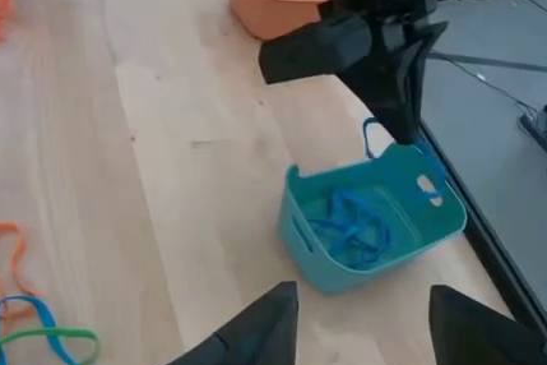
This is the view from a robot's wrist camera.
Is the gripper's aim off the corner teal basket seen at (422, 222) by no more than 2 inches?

No.

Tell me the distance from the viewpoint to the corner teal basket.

15.6 inches.

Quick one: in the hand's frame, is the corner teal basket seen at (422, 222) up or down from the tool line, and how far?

3.2 inches down.

